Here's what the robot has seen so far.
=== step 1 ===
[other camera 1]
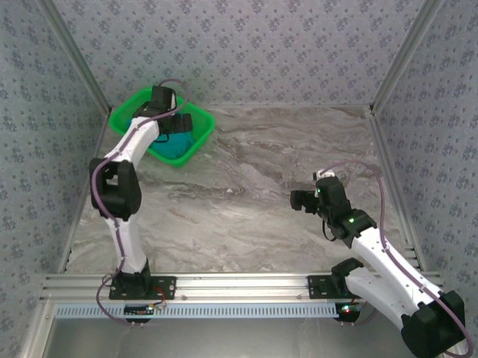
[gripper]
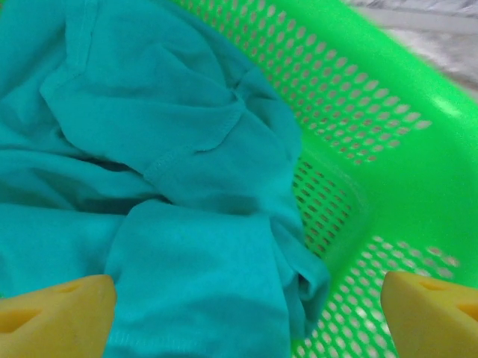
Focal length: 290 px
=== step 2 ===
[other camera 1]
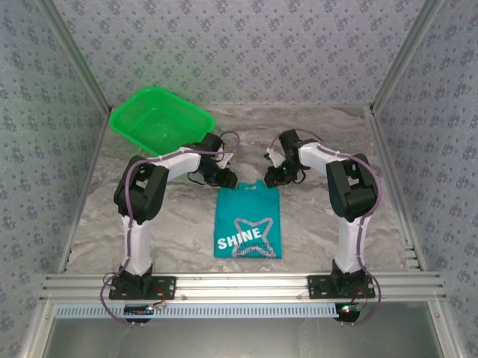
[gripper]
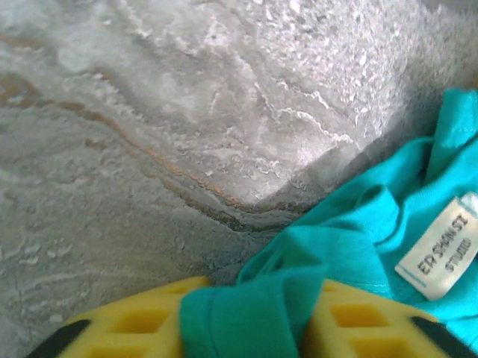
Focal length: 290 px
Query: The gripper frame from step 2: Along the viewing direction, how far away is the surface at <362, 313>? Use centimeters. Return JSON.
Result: {"result_cm": 6.8}
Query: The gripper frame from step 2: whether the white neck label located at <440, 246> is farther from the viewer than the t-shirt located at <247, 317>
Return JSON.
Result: {"result": true}
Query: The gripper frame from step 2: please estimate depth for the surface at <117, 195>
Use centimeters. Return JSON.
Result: {"result_cm": 7.4}
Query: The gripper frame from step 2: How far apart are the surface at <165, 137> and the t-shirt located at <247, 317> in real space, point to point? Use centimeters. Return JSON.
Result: {"result_cm": 4.8}
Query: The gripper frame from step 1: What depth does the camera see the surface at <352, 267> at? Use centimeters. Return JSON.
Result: {"result_cm": 20.7}
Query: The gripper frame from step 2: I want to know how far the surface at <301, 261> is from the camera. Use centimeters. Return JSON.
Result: {"result_cm": 8.0}
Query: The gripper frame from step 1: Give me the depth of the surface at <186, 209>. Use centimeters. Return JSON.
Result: {"result_cm": 14.8}
